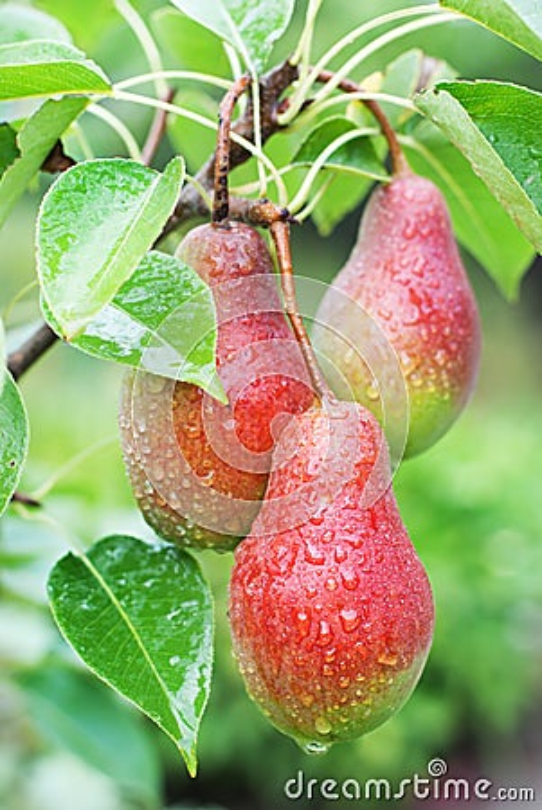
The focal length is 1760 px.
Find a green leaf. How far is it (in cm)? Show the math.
Location: (141, 629)
Endpoints: (94, 546), (195, 771)
Size in the image = sqrt((195 - 94)**2 + (771 - 546)**2) = 247 px
Actual size ~ 7.1 cm
Depth = focal length * actual size / size in the image = 1760 * 7.1 / 247 = 50.6 cm
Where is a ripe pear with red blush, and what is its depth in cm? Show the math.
Location: (330, 585)
Endpoints: (326, 747), (334, 402)
Size in the image = sqrt((334 - 326)**2 + (747 - 402)**2) = 345 px
Actual size ~ 9.1 cm
Depth = focal length * actual size / size in the image = 1760 * 9.1 / 345 = 46.4 cm
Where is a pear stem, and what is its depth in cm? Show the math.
Location: (294, 310)
Endpoints: (274, 222), (321, 398)
Size in the image = sqrt((321 - 274)**2 + (398 - 222)**2) = 182 px
Actual size ~ 4.9 cm
Depth = focal length * actual size / size in the image = 1760 * 4.9 / 182 = 47.4 cm
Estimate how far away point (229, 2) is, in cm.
54.8
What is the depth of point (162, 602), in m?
0.521
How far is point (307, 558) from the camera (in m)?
0.459
